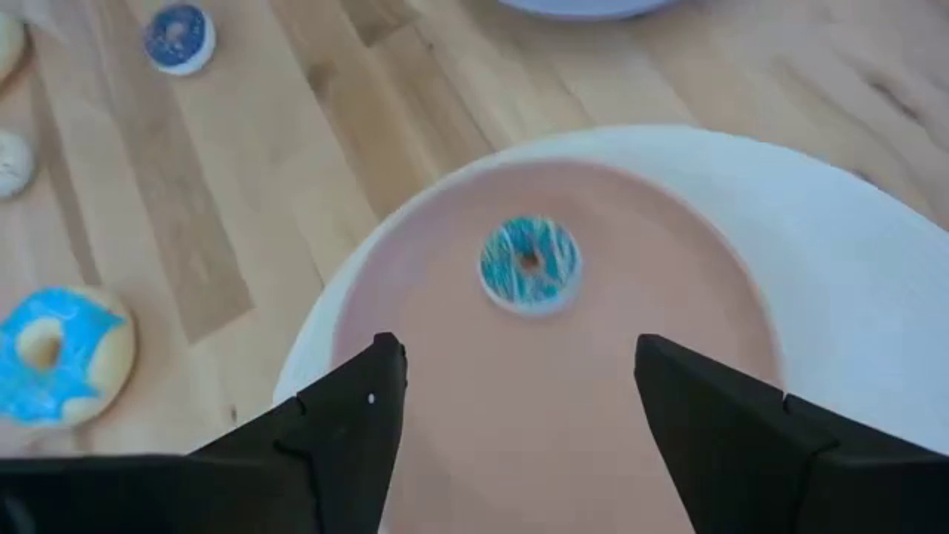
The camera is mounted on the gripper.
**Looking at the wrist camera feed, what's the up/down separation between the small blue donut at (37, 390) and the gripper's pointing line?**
9.5 centimeters down

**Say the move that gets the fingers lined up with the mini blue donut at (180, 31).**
20.8 centimeters to the left and 9.5 centimeters up

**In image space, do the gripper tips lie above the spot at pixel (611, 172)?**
no

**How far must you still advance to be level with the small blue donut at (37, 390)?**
12.3 centimeters

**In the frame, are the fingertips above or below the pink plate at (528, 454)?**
above

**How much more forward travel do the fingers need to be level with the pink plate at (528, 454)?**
8.2 centimeters

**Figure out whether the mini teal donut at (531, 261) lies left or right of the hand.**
right

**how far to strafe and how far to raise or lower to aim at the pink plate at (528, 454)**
1.6 centimeters to the right and 10.1 centimeters down

